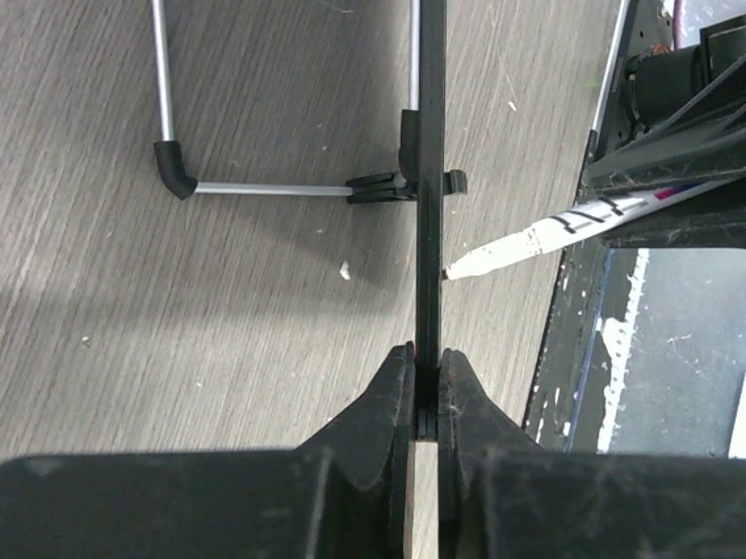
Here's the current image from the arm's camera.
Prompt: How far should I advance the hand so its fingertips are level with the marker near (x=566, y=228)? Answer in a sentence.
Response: The forward offset of the marker near (x=566, y=228) from the gripper's fingertips along the approach axis is 1.5 in.

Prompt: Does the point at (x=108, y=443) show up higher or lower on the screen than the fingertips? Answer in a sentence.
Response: In the photo, the point at (x=108, y=443) appears lower than the fingertips.

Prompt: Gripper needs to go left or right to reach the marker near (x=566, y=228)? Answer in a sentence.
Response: From the hand's current position, the marker near (x=566, y=228) is to the right.

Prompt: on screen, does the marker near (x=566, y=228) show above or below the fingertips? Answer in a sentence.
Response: The marker near (x=566, y=228) appears above the fingertips in the picture.

